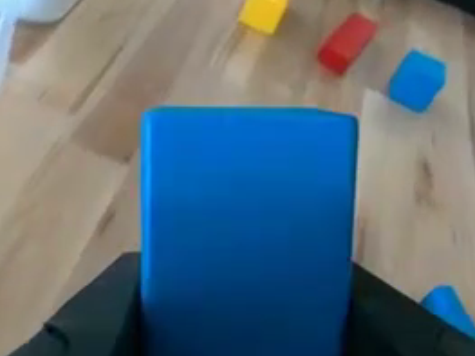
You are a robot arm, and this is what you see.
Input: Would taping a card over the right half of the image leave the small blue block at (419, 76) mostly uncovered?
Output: No.
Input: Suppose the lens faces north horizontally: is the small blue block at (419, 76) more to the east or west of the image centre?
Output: East.
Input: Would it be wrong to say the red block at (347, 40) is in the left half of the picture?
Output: Yes.
